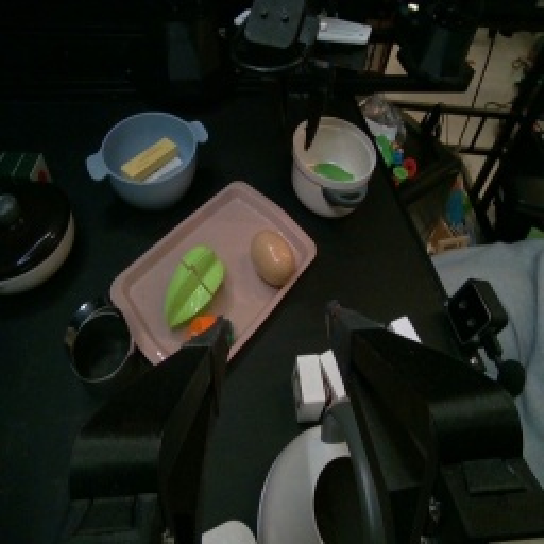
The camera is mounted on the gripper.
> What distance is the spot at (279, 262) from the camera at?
Approx. 386mm.
